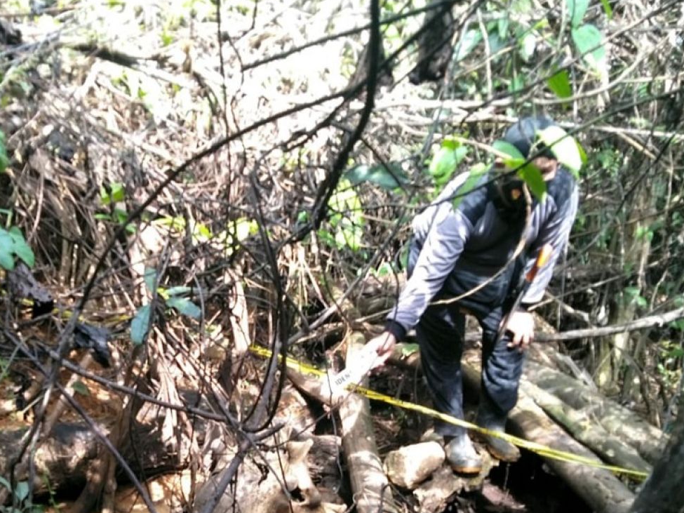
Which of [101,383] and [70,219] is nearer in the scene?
[101,383]

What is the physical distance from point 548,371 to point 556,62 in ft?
7.89

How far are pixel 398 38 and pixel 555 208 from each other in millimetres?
1118

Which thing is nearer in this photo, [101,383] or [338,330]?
[101,383]

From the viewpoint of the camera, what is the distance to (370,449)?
13.0 feet

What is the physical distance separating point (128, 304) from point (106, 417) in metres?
0.69

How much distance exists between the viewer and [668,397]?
4.71 m

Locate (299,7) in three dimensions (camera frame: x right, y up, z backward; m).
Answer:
(-0.27, 1.60, -4.69)

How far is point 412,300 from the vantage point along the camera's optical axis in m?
3.55

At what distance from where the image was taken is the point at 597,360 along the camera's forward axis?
5473 mm

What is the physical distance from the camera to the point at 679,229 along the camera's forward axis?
4.99 metres

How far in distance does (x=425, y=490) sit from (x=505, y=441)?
1.81ft

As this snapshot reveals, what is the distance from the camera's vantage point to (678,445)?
1.34 metres

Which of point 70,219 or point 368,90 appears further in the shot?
point 70,219

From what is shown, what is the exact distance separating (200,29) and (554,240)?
2188mm

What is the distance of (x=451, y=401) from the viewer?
410 cm

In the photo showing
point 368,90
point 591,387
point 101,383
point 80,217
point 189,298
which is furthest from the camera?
point 591,387

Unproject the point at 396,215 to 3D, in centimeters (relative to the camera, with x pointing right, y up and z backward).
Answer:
(32, 25, -432)

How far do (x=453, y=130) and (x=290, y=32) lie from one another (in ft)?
5.25

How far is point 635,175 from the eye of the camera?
175 inches

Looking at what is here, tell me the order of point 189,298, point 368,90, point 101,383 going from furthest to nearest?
point 189,298 > point 101,383 > point 368,90

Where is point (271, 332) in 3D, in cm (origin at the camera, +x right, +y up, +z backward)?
(-36, -39, -377)

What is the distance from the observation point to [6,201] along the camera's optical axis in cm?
366
